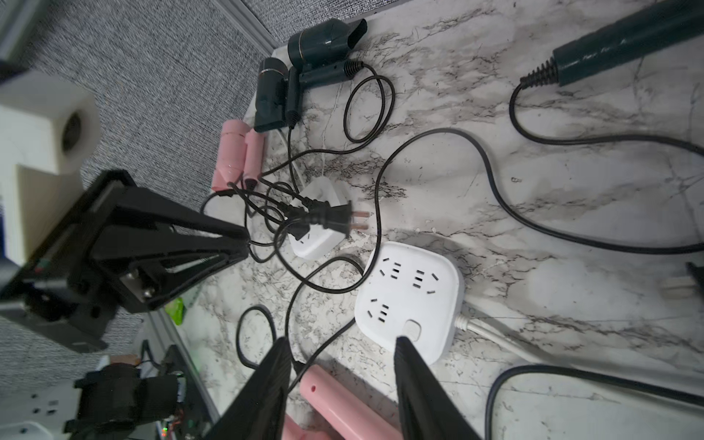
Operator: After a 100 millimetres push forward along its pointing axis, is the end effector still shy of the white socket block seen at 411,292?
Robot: Yes.
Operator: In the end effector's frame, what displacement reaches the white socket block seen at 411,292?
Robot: Right by 66 millimetres, down by 85 millimetres, forward by 123 millimetres.
